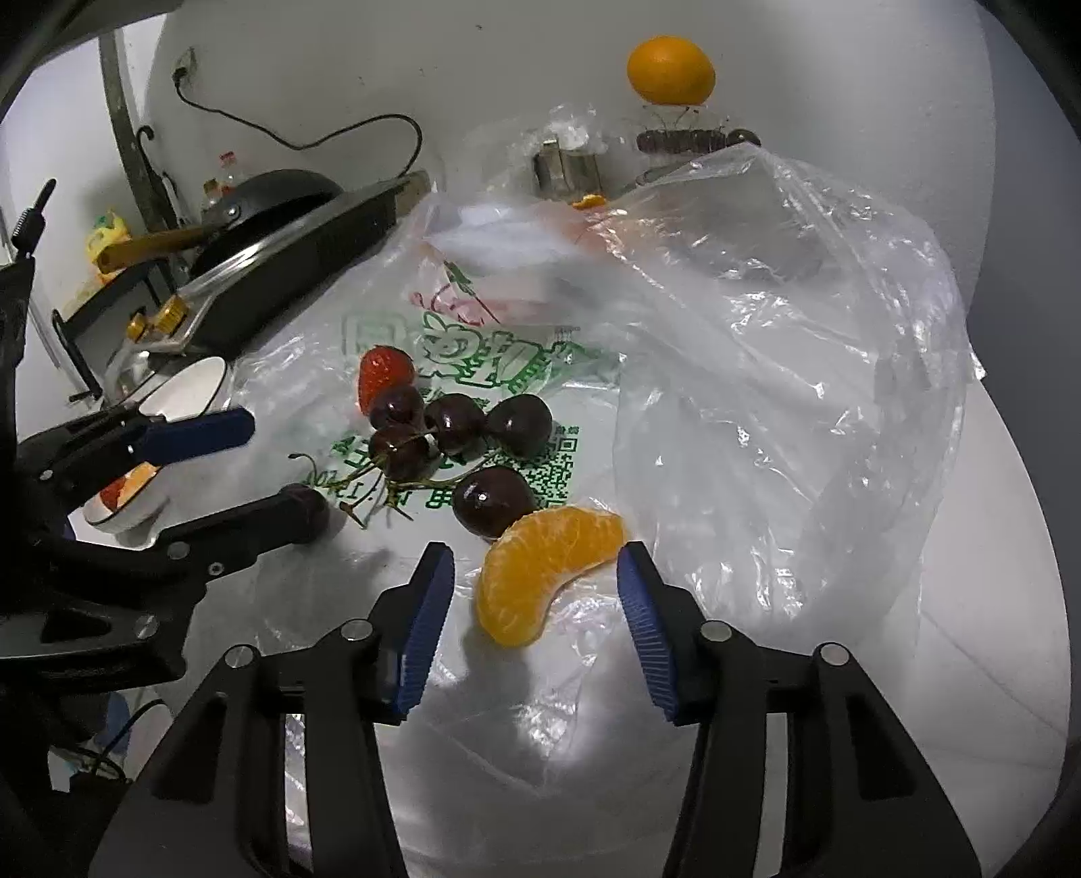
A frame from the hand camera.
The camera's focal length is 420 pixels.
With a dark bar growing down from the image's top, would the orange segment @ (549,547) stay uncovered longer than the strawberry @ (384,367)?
yes
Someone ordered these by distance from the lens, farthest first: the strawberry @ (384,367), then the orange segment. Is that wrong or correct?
correct
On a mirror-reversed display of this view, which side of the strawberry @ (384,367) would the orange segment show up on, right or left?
left
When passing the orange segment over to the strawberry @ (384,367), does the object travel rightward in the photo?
no
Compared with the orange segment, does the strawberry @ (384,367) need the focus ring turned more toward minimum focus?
no
